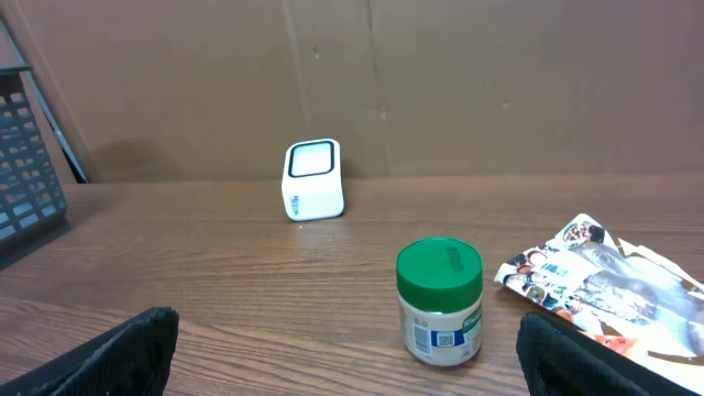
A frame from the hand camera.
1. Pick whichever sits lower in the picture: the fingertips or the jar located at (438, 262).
The fingertips.
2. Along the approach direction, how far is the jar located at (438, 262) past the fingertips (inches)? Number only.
6.2
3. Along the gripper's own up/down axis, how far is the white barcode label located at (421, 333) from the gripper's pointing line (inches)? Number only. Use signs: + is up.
-5.4
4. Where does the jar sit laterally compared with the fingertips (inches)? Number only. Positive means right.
2.7
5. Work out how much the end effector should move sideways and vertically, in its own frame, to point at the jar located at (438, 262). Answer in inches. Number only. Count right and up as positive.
[2.7, -3.5]
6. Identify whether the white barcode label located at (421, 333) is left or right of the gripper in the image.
right
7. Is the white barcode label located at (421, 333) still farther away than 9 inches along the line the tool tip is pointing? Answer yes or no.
No.
